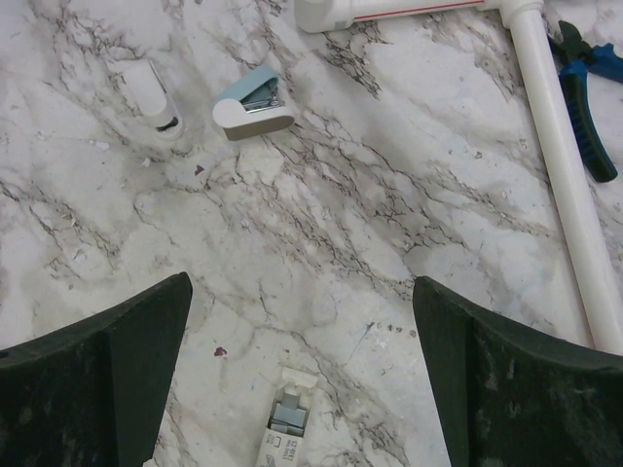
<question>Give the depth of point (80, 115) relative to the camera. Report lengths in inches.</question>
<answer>By my estimate, point (80, 115) is 13.1 inches from the camera.</answer>
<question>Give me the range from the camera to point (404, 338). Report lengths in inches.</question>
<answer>The depth at point (404, 338) is 12.2 inches.</answer>
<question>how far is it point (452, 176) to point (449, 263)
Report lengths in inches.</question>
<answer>Measured in 3D, the distance from point (452, 176) to point (449, 263) is 3.0 inches.</answer>
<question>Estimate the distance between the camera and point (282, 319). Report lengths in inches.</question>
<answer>From the lens, point (282, 319) is about 12.1 inches away.</answer>
